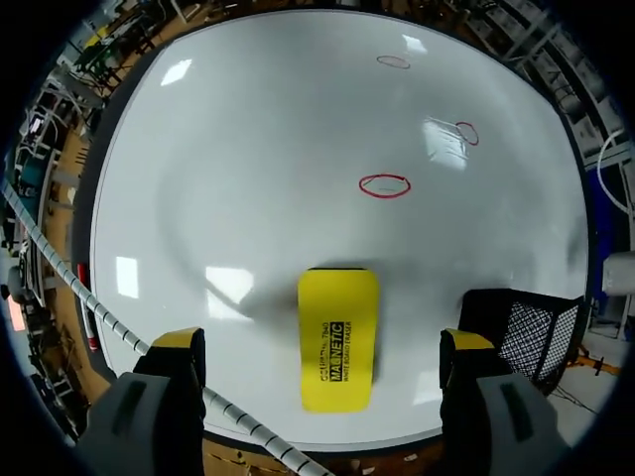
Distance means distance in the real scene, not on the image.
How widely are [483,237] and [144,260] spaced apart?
0.322 m

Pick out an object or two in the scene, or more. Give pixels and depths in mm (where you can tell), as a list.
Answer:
- eraser [338, 337]: 120 mm
- coiled cable [108, 323]

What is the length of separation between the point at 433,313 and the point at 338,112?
0.614 ft

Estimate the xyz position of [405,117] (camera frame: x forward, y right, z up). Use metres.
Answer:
(0.156, 0.076, 0.114)

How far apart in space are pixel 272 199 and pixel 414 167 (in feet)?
0.385

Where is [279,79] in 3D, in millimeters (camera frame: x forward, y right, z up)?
(158, -43, 161)

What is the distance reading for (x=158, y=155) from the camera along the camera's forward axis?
0.154 metres

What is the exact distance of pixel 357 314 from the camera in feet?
0.397

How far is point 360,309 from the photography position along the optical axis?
12.1 centimetres

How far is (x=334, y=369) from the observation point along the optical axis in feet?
0.392

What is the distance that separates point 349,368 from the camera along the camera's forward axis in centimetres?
11.9

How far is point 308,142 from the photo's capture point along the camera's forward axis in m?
0.154

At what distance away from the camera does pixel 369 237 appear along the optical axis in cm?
15.0

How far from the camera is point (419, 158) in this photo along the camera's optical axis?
154 millimetres

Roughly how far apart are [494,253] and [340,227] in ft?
0.499
